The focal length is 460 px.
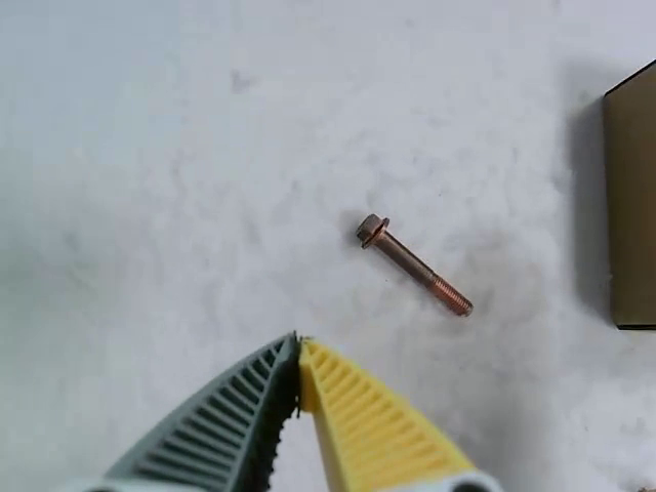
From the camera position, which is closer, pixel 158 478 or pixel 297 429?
pixel 158 478

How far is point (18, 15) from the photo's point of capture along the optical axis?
24.7 cm

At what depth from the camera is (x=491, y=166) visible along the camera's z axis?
0.276m

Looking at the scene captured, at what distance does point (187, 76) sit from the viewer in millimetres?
255

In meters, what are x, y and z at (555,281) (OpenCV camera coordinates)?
(0.130, 0.020, 0.268)

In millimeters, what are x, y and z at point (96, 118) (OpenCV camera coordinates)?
(-122, -67, 243)

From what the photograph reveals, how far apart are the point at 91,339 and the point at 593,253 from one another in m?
0.279

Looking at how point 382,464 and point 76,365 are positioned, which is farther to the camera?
point 76,365

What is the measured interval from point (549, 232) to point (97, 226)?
25.0 centimetres

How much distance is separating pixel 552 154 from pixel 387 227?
0.117 m

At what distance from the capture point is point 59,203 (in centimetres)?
23.2

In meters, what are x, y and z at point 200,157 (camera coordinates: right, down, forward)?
(-0.069, -0.047, 0.248)

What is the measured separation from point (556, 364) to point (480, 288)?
2.34 inches

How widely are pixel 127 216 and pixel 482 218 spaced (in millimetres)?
194

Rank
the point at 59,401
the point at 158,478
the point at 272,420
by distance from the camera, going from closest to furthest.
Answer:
the point at 158,478 < the point at 272,420 < the point at 59,401

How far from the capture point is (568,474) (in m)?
0.249

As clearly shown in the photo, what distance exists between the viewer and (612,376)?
0.264 meters

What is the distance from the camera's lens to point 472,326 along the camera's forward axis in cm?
25.5

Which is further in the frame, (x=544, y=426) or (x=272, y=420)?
(x=544, y=426)

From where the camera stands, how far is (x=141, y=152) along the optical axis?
0.798ft

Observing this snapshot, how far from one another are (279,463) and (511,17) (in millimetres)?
300

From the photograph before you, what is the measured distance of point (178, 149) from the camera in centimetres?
24.7

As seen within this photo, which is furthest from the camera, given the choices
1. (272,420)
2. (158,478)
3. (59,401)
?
(59,401)
